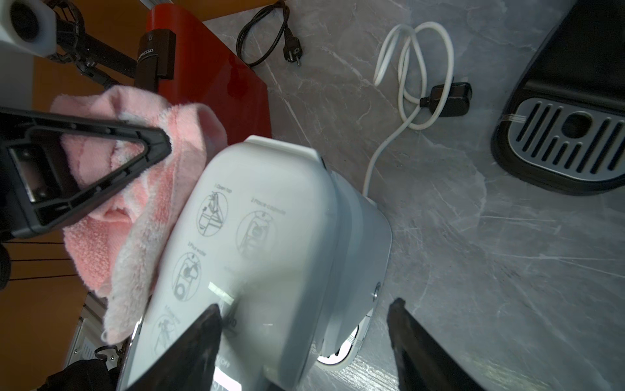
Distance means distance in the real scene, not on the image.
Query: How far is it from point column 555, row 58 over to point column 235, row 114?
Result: About 15.3 in apart.
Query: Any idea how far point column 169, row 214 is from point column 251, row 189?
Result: Estimated: 2.2 in.
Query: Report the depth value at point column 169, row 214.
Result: 5.2 in.
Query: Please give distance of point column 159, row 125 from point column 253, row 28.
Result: approx 19.8 in
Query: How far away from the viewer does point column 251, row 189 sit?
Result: 4.5 in, roughly.
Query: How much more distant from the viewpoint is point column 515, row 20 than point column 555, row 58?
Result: Close to 3.0 in.
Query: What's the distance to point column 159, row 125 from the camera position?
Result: That's 5.7 in.
